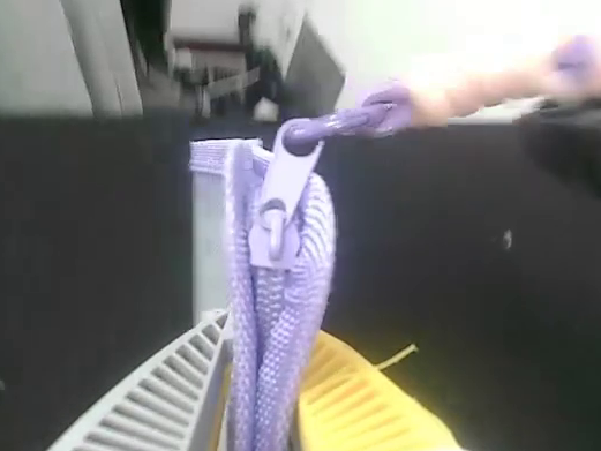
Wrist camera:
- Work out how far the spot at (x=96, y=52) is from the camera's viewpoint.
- about 57.5 centimeters
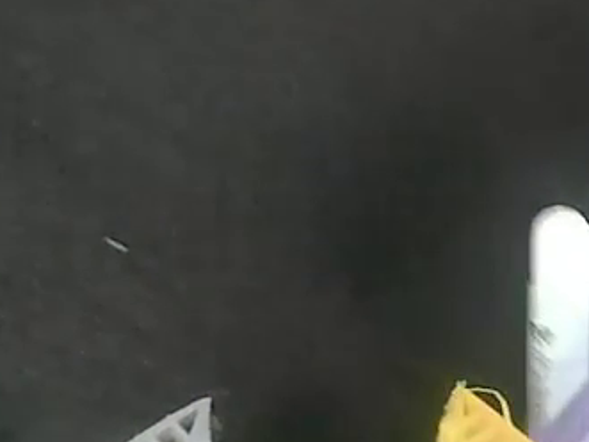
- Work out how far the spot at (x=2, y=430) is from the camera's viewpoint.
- about 16.6 centimeters
